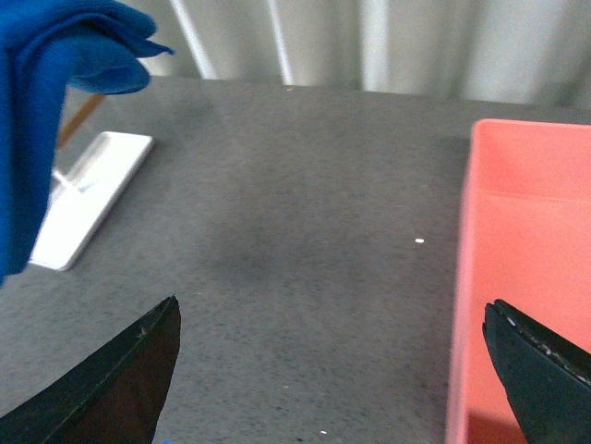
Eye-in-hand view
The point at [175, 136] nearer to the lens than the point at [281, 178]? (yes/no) No.
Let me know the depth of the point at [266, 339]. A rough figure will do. Depth: 386 millimeters.
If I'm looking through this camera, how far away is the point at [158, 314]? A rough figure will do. Maybe 90 millimeters.
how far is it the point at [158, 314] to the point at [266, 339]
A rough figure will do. Around 312 millimeters, point to point.
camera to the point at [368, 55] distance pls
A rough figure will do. 551 millimeters, roughly.
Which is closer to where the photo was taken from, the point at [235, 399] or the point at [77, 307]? It looks like the point at [235, 399] is nearer.
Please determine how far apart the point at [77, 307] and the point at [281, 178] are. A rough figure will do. 308 millimeters or so.
